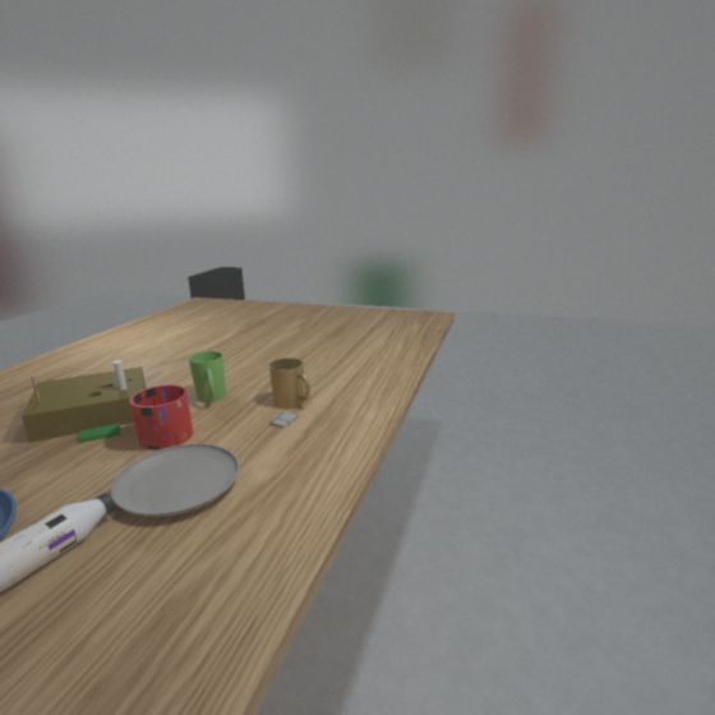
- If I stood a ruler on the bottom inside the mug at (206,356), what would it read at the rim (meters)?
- 0.094 m.
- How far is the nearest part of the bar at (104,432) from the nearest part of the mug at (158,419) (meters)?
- 0.043 m.
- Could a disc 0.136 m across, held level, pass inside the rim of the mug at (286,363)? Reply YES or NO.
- NO.
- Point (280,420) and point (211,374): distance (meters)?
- 0.181 m.
